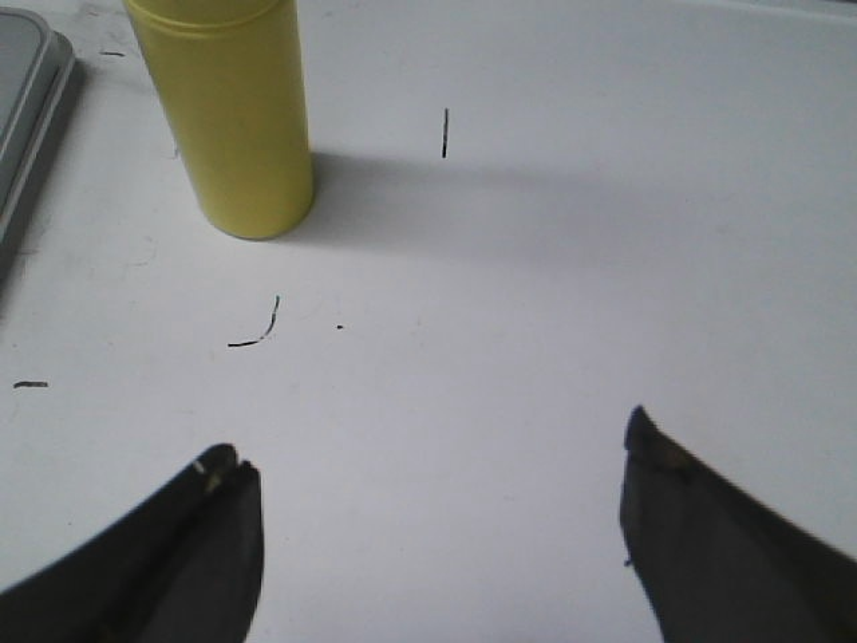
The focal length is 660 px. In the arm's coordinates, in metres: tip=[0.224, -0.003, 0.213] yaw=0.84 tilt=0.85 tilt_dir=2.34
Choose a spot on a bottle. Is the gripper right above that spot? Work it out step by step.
Bottle: at (221, 56)
Where the gripper would land: (407, 589)
Offset right in the image ≈ -0.073 m
Offset up in the image ≈ 0.173 m
Image right, in the arm's axes = (cos(yaw), sin(yaw)) = (cos(0.84), sin(0.84)) = (0.667, 0.745)
Image up, in the arm's axes = (-sin(yaw), cos(yaw)) = (-0.745, 0.667)
Move = offset right × image right + offset up × image up = -0.073 × (0.667, 0.745) + 0.173 × (-0.745, 0.667) = (-0.178, 0.061) m
Goal = tip + move = (0.224, -0.003) + (-0.178, 0.061) = (0.046, 0.058) m
Length of the move = √((-0.178)² + 0.061²) = 0.188 m
Lined up (within 0.02 m)? 0.188 ≥ 0.02, so no
